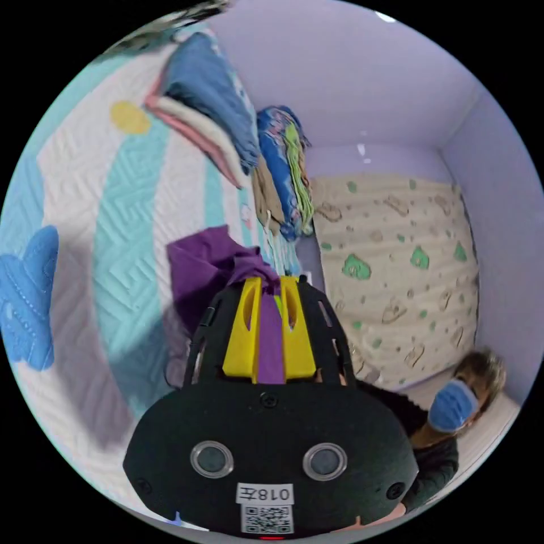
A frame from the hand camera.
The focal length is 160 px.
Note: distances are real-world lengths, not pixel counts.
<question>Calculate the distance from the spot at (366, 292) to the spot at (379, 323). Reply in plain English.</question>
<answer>Just about 304 mm.</answer>
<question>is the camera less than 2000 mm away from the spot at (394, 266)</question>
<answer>Yes</answer>
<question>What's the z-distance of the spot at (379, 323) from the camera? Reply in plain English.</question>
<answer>Roughly 1122 mm.</answer>
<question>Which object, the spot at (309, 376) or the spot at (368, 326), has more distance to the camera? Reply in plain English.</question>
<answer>Farther: the spot at (368, 326)</answer>
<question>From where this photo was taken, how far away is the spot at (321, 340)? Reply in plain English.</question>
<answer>Its depth is about 74 mm.</answer>
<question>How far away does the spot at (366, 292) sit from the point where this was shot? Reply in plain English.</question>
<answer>1132 mm from the camera.</answer>
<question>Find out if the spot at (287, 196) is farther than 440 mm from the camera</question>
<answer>Yes</answer>
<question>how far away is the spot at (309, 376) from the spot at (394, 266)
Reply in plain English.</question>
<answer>My estimate is 1388 mm.</answer>
